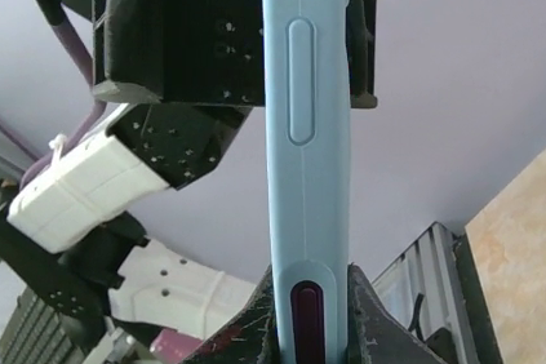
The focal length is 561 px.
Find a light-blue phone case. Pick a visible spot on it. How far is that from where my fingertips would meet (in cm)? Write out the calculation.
Where the fingertips would meet: at (322, 273), depth ≈ 14.9 cm
Light-blue phone case: at (306, 194), depth ≈ 8.5 cm
Ahead = object depth - fingertip depth = 8.5 - 14.9 = -6.4 cm
Right of the fingertips ≈ -0.1 cm
Down from the fingertips ≈ -2.1 cm
Total distance = sqrt(ahead^2 + right^2 + down^2) = sqrt((-6.4)^2 + (-0.1)^2 + (-2.1)^2) = 6.7 cm
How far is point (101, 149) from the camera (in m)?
0.356
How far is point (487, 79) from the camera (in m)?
0.697
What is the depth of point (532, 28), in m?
0.665
